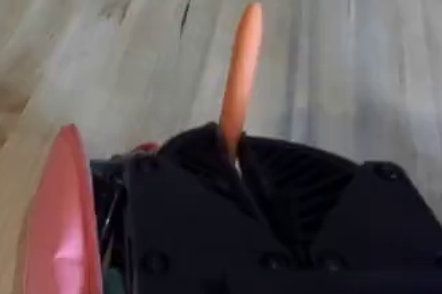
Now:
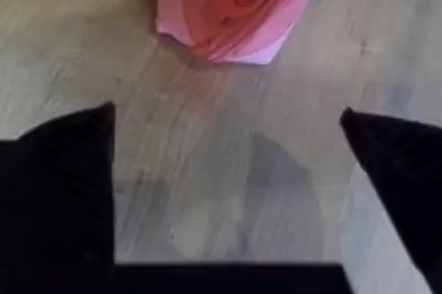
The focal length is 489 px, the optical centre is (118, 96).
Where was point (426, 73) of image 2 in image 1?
out of view
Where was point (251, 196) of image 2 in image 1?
out of view
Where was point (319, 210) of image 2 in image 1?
out of view
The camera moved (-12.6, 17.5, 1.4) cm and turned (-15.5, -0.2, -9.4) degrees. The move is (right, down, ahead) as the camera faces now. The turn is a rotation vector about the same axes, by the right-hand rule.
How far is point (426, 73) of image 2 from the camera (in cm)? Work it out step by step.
Same point in image 1: out of view, so can't triangulate
Depth ≈ 32.2 cm
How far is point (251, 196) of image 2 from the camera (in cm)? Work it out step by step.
Same point in image 1: out of view, so can't triangulate
Depth ≈ 27.1 cm
